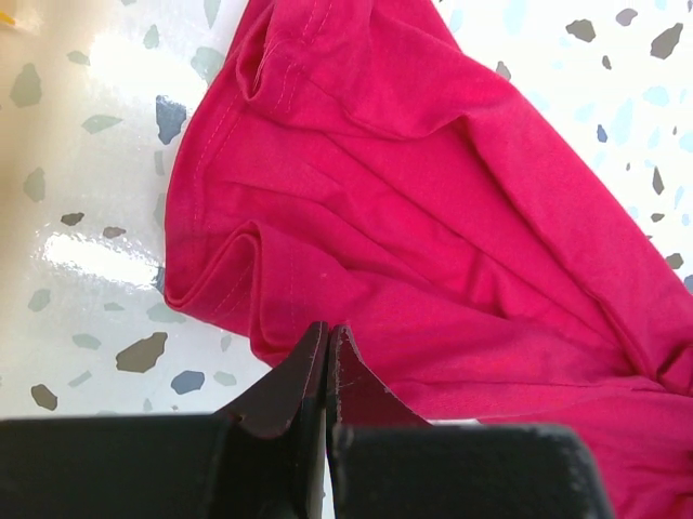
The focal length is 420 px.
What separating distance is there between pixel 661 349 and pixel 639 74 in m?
0.171

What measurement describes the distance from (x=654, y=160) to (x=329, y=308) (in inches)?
8.57

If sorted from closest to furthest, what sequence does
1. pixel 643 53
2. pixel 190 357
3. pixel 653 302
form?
pixel 190 357 < pixel 643 53 < pixel 653 302

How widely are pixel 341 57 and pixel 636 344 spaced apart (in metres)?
0.239

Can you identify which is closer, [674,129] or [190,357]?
[190,357]

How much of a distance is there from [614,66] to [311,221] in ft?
0.624

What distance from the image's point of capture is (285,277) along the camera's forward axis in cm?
18.3

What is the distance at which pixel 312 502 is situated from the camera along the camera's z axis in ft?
0.252

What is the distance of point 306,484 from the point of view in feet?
0.224

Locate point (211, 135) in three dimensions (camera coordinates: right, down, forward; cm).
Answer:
(-5.9, -5.3, 17.6)

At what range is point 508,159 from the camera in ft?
0.674

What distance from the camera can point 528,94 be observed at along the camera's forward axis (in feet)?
0.726

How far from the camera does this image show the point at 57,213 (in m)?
0.176

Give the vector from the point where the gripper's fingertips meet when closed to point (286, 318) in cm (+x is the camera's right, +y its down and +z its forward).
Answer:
(-2.1, 0.0, 3.8)

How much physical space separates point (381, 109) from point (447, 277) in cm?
9.2

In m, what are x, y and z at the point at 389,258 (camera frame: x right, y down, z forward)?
(0.018, -0.002, 0.212)

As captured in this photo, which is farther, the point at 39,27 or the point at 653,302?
the point at 653,302

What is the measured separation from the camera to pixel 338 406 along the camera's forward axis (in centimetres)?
7.8

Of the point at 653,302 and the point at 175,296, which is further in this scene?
the point at 653,302

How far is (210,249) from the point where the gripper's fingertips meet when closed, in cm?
7.4

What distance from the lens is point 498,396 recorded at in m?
0.229

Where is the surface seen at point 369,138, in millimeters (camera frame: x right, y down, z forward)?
(8, -58, 196)

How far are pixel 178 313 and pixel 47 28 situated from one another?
0.125m

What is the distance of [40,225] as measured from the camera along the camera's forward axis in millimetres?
175

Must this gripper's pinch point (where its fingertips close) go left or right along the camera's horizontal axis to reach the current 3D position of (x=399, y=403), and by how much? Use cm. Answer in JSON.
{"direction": "right", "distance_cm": 1.7}

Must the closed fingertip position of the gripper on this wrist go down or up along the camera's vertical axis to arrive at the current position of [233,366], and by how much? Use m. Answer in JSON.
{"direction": "down", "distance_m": 0.027}

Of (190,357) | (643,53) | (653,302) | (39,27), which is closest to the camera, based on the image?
(39,27)
